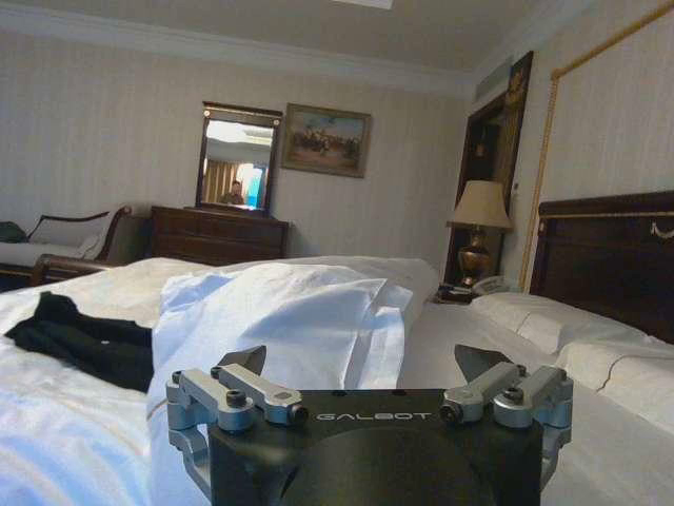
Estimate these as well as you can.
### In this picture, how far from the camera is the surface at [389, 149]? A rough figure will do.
It's about 4.0 m away.

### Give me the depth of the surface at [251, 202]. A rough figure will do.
Estimated at 3.9 m.

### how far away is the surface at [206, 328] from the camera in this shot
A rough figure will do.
It's about 0.5 m away.

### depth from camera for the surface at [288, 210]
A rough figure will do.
It's roughly 4.0 m from the lens.

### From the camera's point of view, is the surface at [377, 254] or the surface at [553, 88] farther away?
That would be the surface at [377, 254].

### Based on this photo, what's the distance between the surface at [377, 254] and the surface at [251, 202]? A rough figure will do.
The distance is about 1.3 m.

